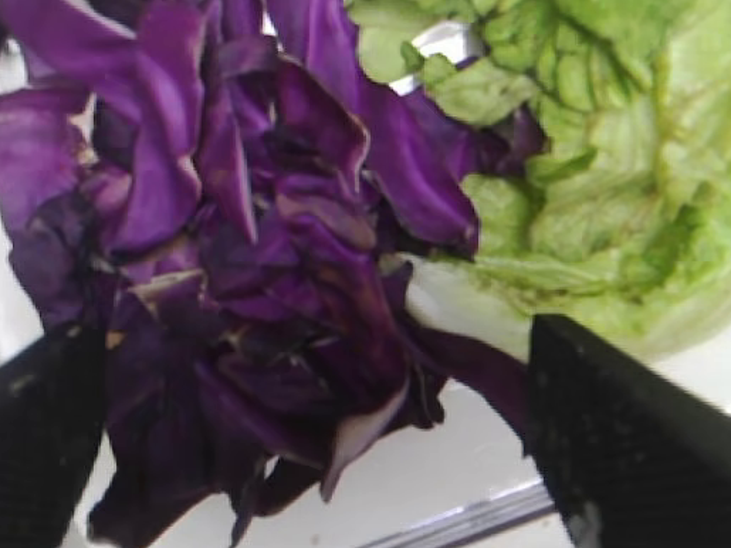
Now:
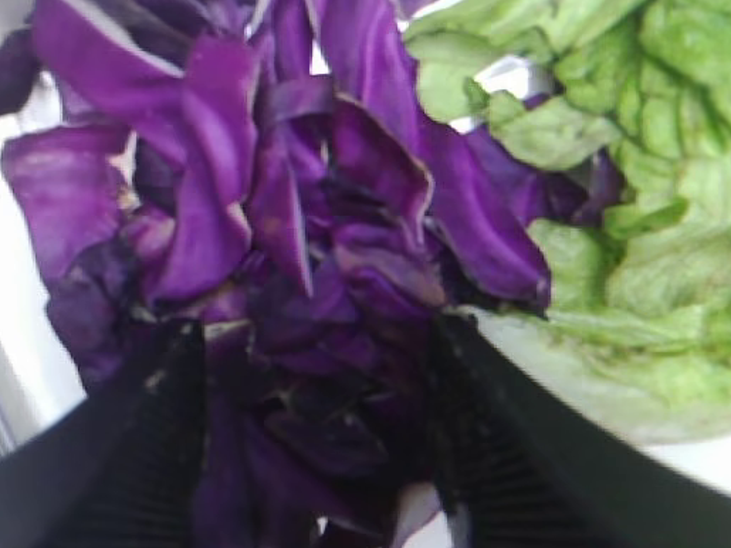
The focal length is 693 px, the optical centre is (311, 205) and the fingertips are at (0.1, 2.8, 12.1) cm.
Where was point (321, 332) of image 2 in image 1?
[268, 278]
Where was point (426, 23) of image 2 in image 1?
out of view
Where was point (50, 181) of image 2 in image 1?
[13, 138]
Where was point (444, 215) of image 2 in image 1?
[381, 167]
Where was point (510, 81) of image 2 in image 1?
[447, 47]
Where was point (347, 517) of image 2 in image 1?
[291, 450]
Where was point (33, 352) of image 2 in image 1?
out of view
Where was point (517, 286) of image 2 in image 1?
[446, 231]
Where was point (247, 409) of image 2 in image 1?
[198, 354]
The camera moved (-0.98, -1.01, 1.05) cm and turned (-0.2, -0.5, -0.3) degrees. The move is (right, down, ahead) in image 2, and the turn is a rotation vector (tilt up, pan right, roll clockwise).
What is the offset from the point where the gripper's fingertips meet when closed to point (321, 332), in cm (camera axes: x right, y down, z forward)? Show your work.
Same point in image 1: (268, 278)
Lens distortion: small
Corrected for the turn = (268, 278) rotated by (0.2, 0.5, 0.3) degrees = (274, 275)
Parallax in y = 275 - 332 = -57 px
Pixels from centre = 275 - 205 = 70 px
Depth = (focal length * move down - pixels from centre * move ahead) / parallax = (693 * (-1.01) - 70 * 1.05) / (-57) = (-699.93 - 73.5) / (-57) = -773.43 / (-57) = 13.6 cm
Right of the camera = (x - centre x) * depth / focal length = (321 - 311) * 13.6 / 693 = 0.2 cm
Down from the camera = (y - centre y) * depth / focal length = (332 - 205) * 13.6 / 693 = 2.5 cm
Offset = (right, down, depth) - fingertips = (0.2, 2.5, 13.6) - (0.1, 2.8, 12.1) = (0.1, -0.3, 1.5) cm
Between the fingers? no
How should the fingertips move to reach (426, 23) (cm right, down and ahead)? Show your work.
Same point in image 1: out of view, so can't triangulate
Depth by eye: about 13.6 cm
Right of the camera = (x - centre x) * depth / focal length = (426 - 311) * 13.6 / 693 = 2.3 cm
Down from the camera = (y - centre y) * depth / focal length = (23 - 205) * 13.6 / 693 = -3.6 cm
Offset = (right, down, depth) - fingertips = (2.3, -3.6, 13.6) - (0.1, 2.8, 12.1) = (2.2, -6.4, 1.5) cm
Between the fingers? no
